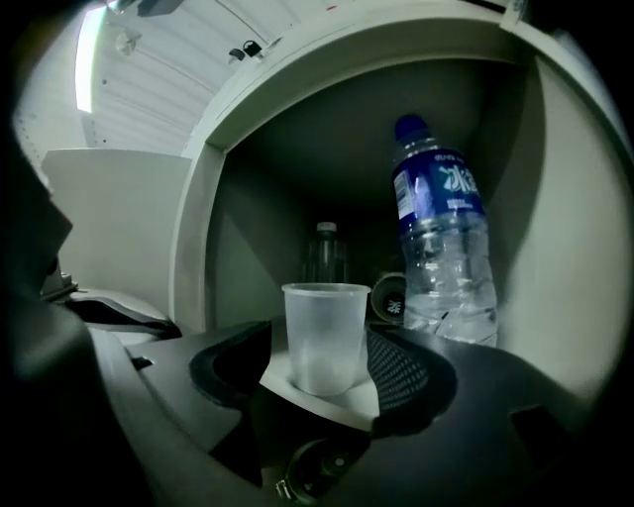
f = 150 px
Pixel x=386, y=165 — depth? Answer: Around 0.18 m.
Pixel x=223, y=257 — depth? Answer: Around 0.16 m.
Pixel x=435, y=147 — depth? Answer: Around 0.08 m.
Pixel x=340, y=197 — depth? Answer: Around 0.27 m.
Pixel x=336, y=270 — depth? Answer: Around 0.26 m.
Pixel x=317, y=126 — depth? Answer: Around 0.13 m.
